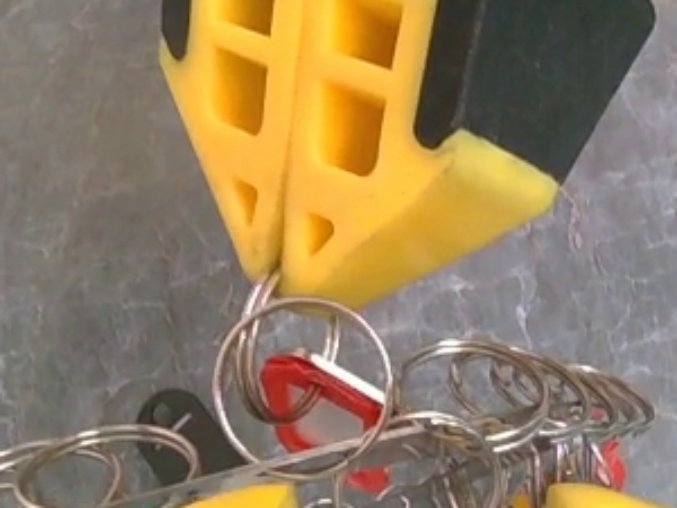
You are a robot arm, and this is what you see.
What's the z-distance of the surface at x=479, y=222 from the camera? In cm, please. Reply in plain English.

Depth: 11.5 cm.

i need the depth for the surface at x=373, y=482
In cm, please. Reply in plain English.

24.8 cm or so.

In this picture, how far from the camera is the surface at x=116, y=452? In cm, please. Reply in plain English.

It's 26.2 cm away.

